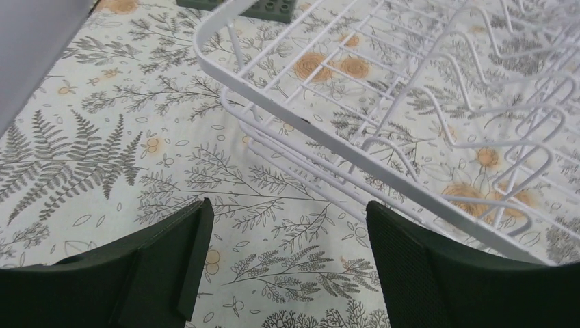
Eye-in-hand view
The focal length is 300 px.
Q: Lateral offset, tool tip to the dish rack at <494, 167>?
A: Right by 171mm
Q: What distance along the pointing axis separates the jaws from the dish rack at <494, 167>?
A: 74mm
